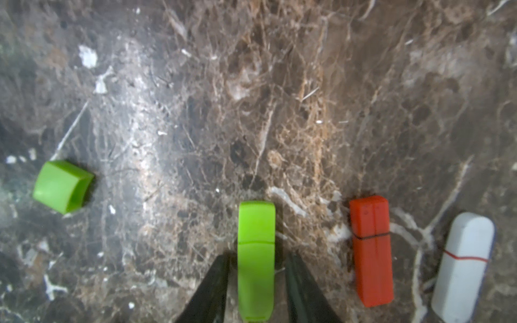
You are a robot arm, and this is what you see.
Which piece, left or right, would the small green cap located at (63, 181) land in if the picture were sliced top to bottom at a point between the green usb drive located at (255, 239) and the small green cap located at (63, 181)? left
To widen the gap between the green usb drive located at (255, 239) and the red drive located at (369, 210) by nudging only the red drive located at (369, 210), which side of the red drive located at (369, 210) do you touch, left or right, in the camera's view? left
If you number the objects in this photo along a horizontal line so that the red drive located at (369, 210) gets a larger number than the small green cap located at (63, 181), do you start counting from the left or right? left
